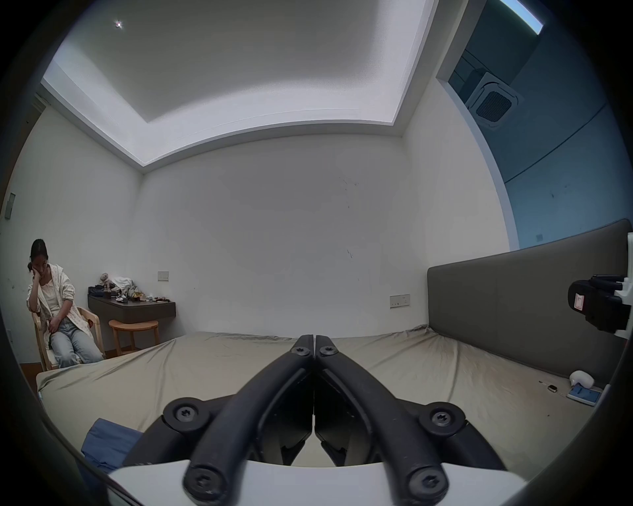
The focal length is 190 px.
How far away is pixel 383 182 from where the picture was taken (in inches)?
60.80

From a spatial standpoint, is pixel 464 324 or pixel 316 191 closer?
pixel 464 324

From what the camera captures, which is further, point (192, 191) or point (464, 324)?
point (192, 191)

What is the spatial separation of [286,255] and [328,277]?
0.368 m

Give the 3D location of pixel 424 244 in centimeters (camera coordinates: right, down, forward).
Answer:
(92.7, -8.4, 144.6)

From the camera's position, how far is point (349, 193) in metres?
1.535

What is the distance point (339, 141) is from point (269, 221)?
1055 mm

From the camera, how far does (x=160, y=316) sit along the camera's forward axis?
1.212m

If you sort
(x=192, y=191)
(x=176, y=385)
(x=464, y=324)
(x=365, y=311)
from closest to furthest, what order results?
(x=176, y=385) → (x=464, y=324) → (x=365, y=311) → (x=192, y=191)

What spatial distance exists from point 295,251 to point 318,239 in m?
0.208

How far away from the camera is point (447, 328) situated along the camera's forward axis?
1026mm

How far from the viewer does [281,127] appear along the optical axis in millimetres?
1529

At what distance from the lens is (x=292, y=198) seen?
154.3 cm

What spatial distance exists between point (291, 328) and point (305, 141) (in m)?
1.711

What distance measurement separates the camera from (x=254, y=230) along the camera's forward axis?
1512mm

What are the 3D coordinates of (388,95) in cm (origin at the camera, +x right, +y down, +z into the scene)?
(65.7, -145.9, 123.8)

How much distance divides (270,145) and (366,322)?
1857 mm

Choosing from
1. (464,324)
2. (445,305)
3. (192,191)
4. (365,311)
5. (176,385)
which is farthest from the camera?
(192,191)

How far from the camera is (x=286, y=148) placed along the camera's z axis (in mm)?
1629

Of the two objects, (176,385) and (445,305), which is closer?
(176,385)

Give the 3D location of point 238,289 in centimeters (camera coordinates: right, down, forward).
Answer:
(-64.2, 28.8, 144.2)

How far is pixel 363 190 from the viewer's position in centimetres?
153.6

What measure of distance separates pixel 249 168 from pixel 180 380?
1739 millimetres
